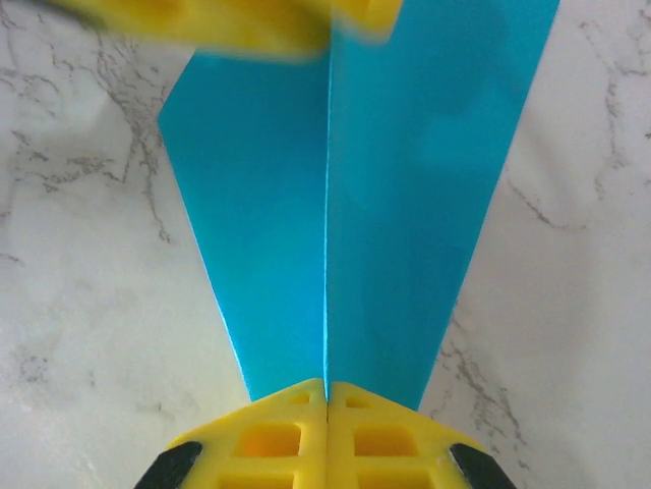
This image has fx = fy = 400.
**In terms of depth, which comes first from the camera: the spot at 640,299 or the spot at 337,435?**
The spot at 337,435 is closer to the camera.

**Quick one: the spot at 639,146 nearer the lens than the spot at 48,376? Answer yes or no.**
No

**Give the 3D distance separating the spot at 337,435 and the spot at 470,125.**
About 9.6 cm, straight-line.

